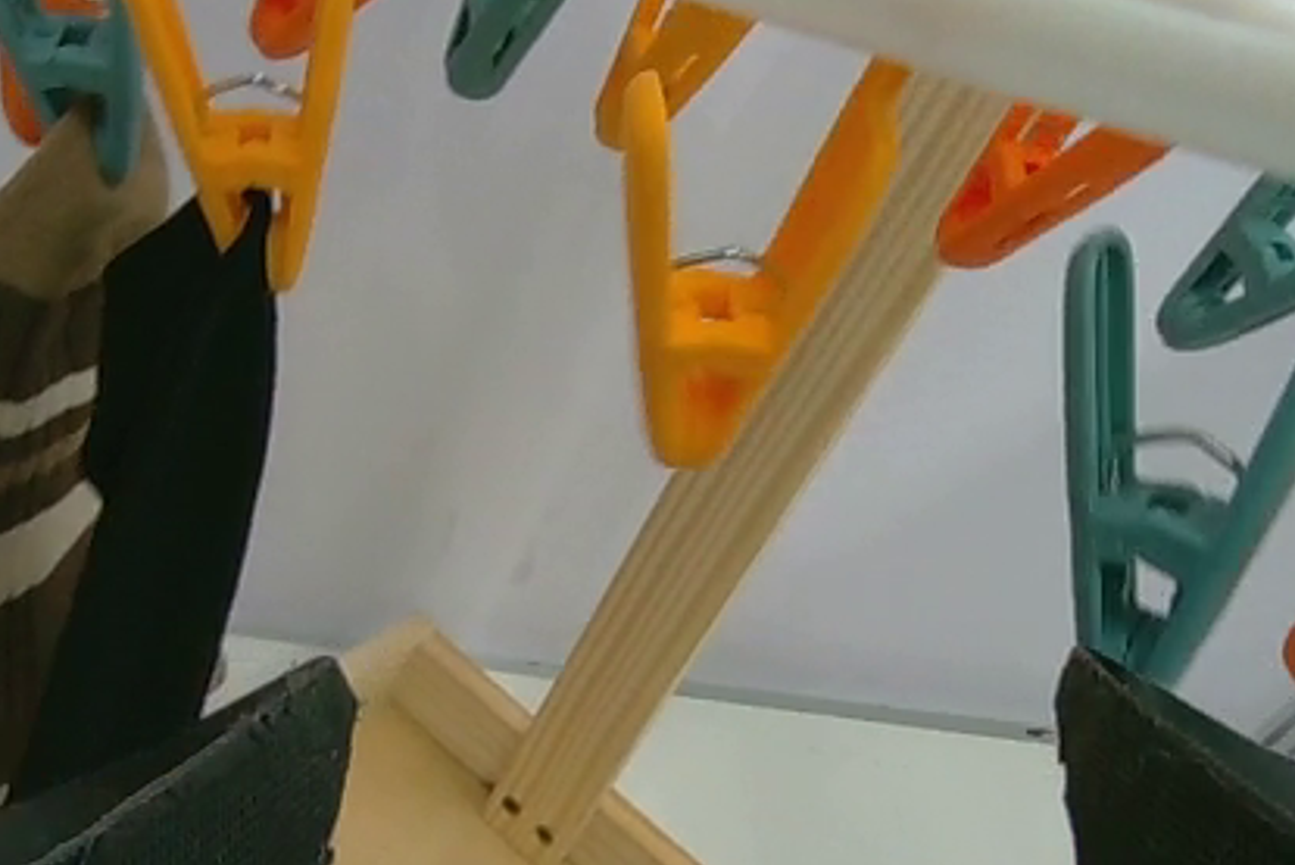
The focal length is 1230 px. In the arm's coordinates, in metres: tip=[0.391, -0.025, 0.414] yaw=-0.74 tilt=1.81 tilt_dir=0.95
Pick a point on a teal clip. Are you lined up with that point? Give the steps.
Teal clip: pixel (60, 54)
Spot straight below the gripper: below the picture
Gap right in the picture: about -0.114 m
Gap up in the picture: about 0.089 m
Picture right, in the arm's axes = (cos(yaw), sin(yaw)) = (cos(-0.74), sin(-0.74)) = (0.738, -0.674)
Picture up, in the arm's axes = (-sin(yaw), cos(yaw)) = (0.674, 0.738)
Move = gap right * picture right + gap up * picture up = -0.114 * (0.738, -0.674) + 0.089 * (0.674, 0.738) = (-0.024, 0.143) m
Goal = tip + move = (0.391, -0.025) + (-0.024, 0.143) = (0.367, 0.118) m
Distance to move = sqrt((-0.024)^2 + 0.143^2) = 0.145 m
Lined up (within 0.02 m)? 0.145 >= 0.02, so no
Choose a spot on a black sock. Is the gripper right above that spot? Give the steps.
Black sock: pixel (173, 457)
Spot straight below the gripper: below the picture
Gap right in the picture: about -0.074 m
Gap up in the picture: about 0.047 m
Picture right, in the arm's axes = (cos(yaw), sin(yaw)) = (cos(-0.74), sin(-0.74)) = (0.738, -0.674)
Picture up, in the arm's axes = (-sin(yaw), cos(yaw)) = (0.674, 0.738)
Move = gap right * picture right + gap up * picture up = -0.074 * (0.738, -0.674) + 0.047 * (0.674, 0.738) = (-0.023, 0.085) m
Goal = tip + move = (0.391, -0.025) + (-0.023, 0.085) = (0.368, 0.060) m
Distance to move = sqrt((-0.023)^2 + 0.085^2) = 0.088 m
Lined up (within 0.02 m)? 0.088 >= 0.02, so no
